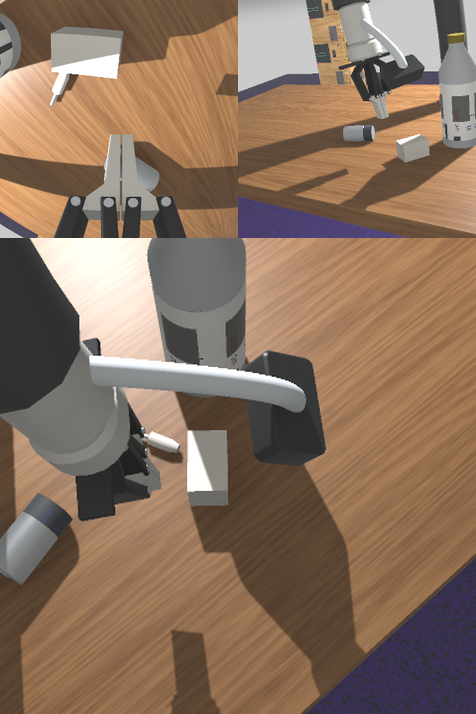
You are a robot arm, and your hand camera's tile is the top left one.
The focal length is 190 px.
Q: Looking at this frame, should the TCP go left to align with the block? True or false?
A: true
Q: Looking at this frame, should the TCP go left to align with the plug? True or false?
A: true
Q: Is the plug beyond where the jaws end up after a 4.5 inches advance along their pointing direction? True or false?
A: false
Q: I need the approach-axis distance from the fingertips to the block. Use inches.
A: approximately 2.0 inches
